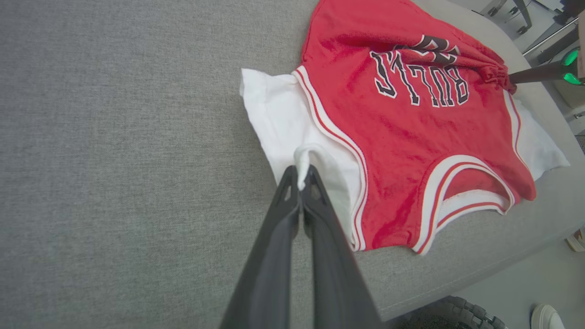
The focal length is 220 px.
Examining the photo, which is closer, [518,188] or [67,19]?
[67,19]

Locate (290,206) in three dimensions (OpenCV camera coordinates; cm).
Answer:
(0.0, 1.7, 7.8)

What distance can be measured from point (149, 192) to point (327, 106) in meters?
0.15

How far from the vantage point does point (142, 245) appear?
0.13 meters

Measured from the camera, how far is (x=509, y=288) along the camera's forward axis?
58.2 centimetres

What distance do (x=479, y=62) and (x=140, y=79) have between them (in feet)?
1.28

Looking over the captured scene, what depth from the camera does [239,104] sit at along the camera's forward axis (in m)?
0.18

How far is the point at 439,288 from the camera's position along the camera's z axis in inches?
7.97

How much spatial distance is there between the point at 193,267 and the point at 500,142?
0.35 meters

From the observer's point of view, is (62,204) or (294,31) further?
(294,31)

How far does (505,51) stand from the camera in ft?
1.44

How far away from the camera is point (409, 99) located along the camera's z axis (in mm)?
235

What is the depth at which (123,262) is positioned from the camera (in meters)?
0.13

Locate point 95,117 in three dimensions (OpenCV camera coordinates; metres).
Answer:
(-0.128, -0.026, 0.142)

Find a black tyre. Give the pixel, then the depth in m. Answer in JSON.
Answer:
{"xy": [457, 313], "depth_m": 0.393}

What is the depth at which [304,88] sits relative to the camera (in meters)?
0.18

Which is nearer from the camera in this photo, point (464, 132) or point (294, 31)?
point (294, 31)

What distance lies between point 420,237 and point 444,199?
0.06 m
